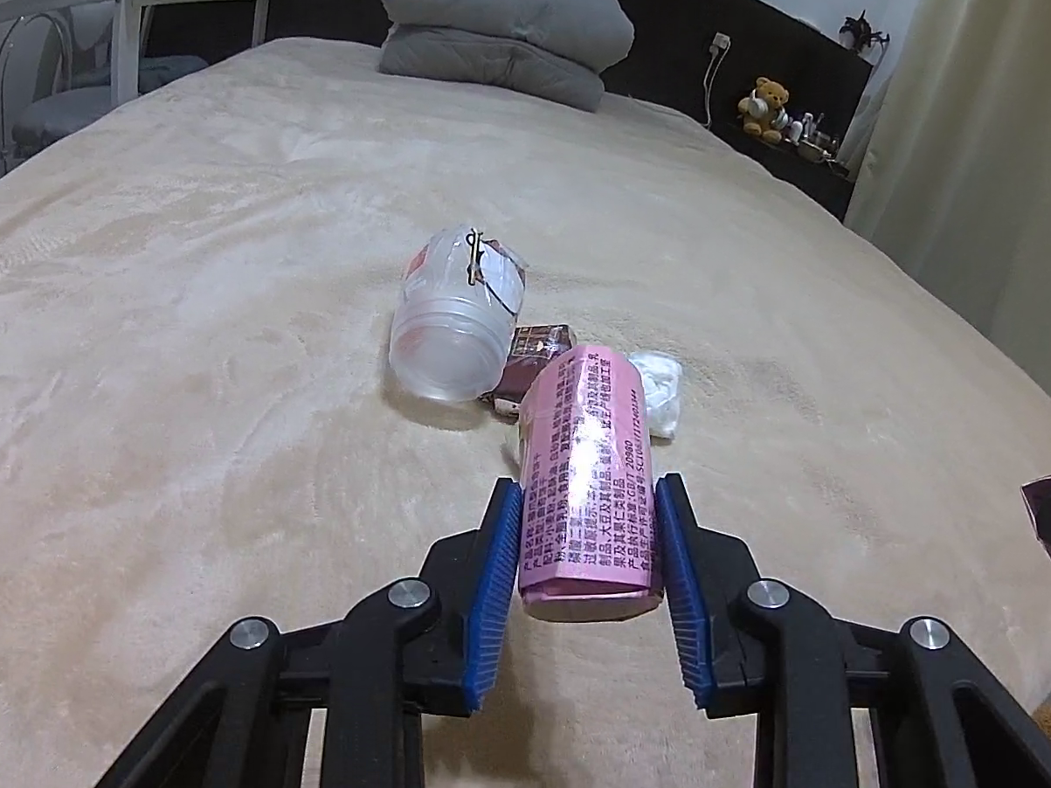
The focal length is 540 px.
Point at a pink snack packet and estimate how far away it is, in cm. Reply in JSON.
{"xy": [580, 409], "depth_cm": 12.3}
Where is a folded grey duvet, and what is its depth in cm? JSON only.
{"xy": [501, 33], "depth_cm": 120.8}
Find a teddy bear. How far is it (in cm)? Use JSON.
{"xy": [764, 107], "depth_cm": 188.4}
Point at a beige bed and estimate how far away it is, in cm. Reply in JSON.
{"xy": [152, 302], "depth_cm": 24.4}
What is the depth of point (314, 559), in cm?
17.5
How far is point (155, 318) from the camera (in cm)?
23.6
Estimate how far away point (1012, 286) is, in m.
1.170
